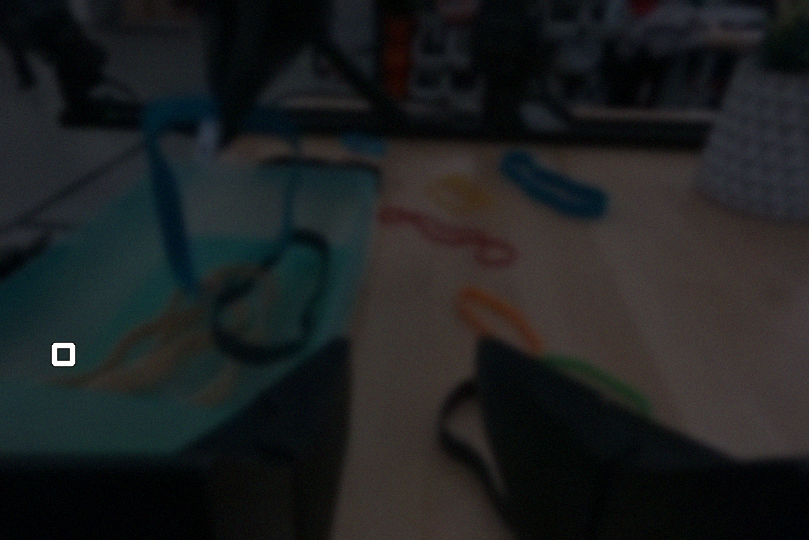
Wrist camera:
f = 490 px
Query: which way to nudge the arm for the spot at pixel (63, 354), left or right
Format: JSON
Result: {"estimate": "left"}
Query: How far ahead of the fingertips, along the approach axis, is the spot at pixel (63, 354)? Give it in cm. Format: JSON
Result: {"estimate_cm": 17.0}
